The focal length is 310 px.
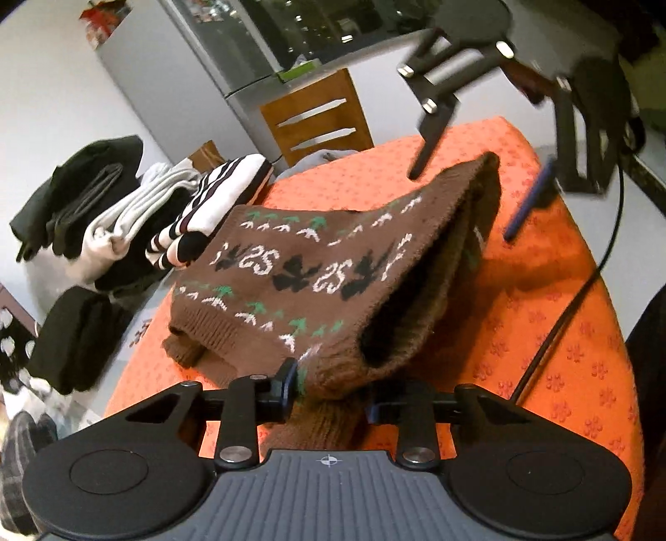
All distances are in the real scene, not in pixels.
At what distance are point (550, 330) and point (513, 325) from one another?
0.025 m

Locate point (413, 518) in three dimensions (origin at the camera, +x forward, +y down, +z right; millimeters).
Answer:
(39, 38, 14)

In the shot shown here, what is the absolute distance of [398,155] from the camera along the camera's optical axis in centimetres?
41.8

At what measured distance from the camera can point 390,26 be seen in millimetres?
1220

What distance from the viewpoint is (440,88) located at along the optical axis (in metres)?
0.147

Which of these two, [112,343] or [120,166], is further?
[120,166]

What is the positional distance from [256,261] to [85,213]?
419 mm

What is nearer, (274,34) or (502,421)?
(502,421)

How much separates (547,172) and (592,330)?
9.6cm

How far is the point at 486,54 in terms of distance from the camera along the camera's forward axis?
0.124 m

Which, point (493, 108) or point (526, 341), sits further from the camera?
point (493, 108)

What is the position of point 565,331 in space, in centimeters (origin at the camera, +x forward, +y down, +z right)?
(14.4, 2.7, 13.9)

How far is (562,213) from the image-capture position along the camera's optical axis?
0.664 feet

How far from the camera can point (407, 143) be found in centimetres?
43.2

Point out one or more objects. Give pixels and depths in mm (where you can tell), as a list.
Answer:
- orange tablecloth (586, 378): 119 mm
- brown knitted sweater (316, 275)
- wooden chair (316, 117): 1015 mm

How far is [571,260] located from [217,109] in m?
1.411

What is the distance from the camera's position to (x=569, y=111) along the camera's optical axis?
0.112 m

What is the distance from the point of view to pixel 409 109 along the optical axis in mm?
1520
